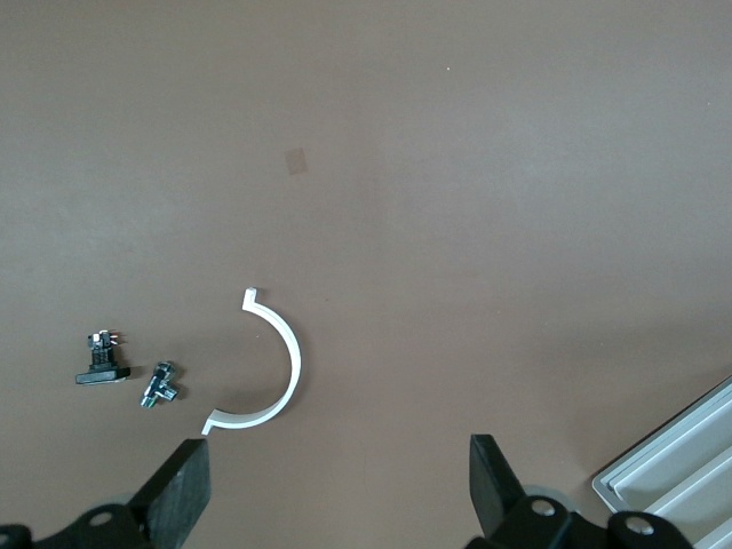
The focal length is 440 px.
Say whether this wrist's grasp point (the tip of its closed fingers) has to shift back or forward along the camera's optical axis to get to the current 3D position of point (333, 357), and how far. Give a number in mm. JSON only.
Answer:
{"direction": "forward", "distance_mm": 399}

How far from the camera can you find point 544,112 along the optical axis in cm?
53.5

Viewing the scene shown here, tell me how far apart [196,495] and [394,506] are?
0.507m

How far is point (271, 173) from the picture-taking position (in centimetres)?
54.1

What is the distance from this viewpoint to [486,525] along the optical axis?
0.420 ft

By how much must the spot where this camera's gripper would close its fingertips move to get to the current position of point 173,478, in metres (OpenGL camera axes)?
(-0.045, 0.006, 0.041)

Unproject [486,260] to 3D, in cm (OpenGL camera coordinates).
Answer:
(14.6, 2.4, -55.2)

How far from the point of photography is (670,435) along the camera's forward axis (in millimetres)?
558

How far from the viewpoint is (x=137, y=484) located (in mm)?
578

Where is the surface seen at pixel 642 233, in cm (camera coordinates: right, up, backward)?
(34.1, 5.7, -54.9)

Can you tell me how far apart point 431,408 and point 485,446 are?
450mm

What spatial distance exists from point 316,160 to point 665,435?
0.559 meters

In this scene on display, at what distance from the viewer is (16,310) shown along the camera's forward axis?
55.6 centimetres

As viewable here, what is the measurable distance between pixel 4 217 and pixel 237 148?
304mm

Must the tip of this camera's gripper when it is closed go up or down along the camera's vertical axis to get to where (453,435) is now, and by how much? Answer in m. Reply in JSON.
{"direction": "down", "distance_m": 0.140}

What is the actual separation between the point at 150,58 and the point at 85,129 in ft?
0.386

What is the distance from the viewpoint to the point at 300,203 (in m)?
0.544

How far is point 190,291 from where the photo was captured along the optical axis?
1.819 ft

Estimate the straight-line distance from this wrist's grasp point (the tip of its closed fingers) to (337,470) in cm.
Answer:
45.5

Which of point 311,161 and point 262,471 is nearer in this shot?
point 311,161

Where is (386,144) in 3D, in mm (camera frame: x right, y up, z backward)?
(20, 164, -538)

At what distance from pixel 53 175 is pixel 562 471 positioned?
0.748 meters

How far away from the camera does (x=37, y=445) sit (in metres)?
0.572
